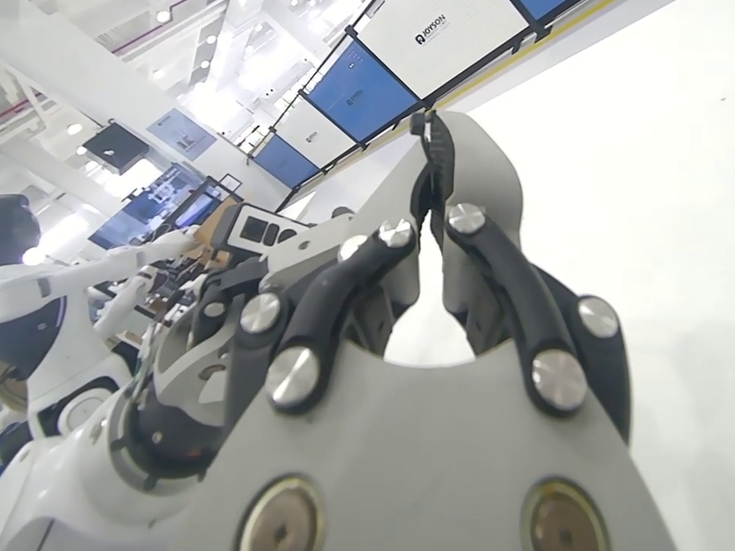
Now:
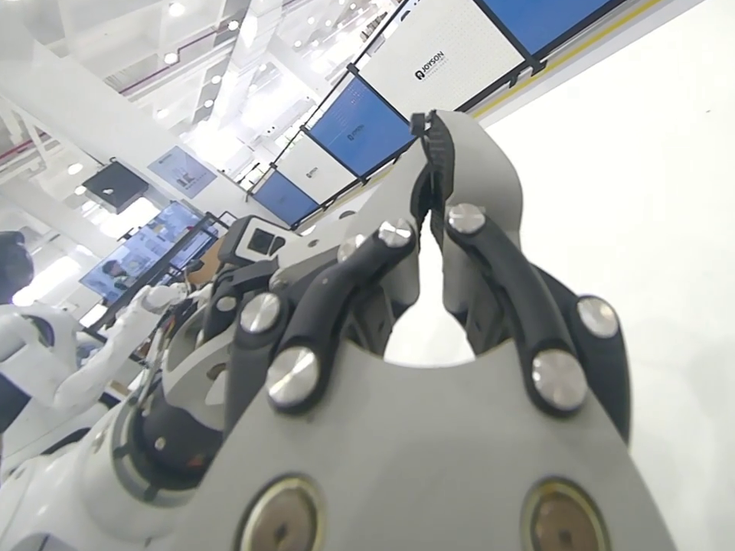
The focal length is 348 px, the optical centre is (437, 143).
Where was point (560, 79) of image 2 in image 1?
[565, 52]
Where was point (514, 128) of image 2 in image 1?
[516, 103]
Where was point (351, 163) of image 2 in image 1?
[350, 128]
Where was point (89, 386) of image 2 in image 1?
[105, 338]
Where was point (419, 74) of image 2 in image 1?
[419, 38]
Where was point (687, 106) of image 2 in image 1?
[700, 91]
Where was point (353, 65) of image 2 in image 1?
[351, 27]
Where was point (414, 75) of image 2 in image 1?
[414, 39]
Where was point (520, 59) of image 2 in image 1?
[524, 24]
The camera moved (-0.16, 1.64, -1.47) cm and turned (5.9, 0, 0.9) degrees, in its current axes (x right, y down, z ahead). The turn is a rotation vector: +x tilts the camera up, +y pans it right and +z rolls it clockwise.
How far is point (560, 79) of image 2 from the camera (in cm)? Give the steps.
Same point in image 1: (565, 52)
Lens distortion: small
With the camera's turn undone = (565, 52) rotated by (-5.9, 0, -0.9) degrees = (561, 87)
Shift in y = 87 − 79 = 8 px, too small to triangulate
Estimated depth ≈ 207.3 cm
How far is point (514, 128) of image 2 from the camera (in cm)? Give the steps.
Same point in image 1: (516, 103)
Lens distortion: small
With the camera's turn undone = (516, 103) rotated by (-5.9, 0, -0.9) degrees = (515, 138)
Shift in y = 138 − 128 = 10 px
Pixels from centre = 138 − 143 = -5 px
Depth = (focal length × move down − pixels from centre × move ahead) ÷ shift = (348 × 1.64 − (-5) × (-1.47)) ÷ 10 = (570.72 − 7.35) ÷ 10 = 563.37 ÷ 10 = 56.3 cm
